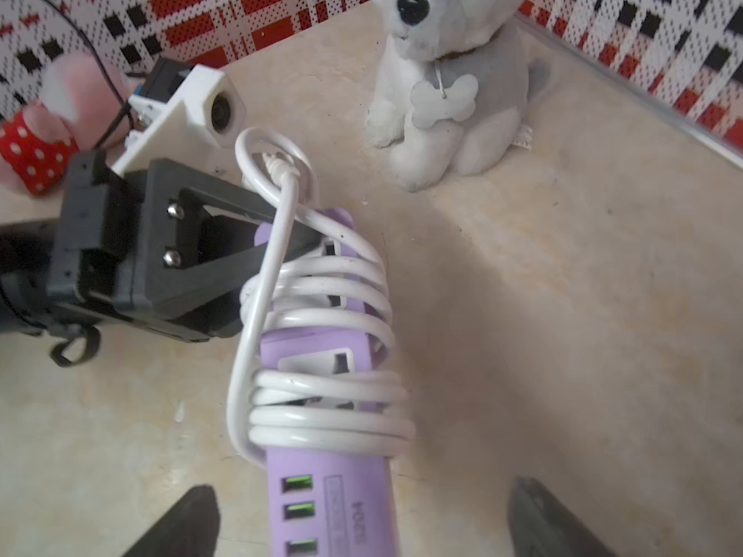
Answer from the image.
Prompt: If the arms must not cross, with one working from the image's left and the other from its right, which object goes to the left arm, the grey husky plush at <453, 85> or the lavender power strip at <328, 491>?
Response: the lavender power strip

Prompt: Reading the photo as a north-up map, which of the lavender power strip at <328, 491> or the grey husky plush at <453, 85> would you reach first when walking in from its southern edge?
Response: the lavender power strip

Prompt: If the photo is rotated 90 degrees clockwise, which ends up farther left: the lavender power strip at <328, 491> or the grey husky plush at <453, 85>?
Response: the lavender power strip

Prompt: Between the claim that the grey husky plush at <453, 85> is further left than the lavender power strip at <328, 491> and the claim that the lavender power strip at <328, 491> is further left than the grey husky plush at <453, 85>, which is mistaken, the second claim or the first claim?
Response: the first claim

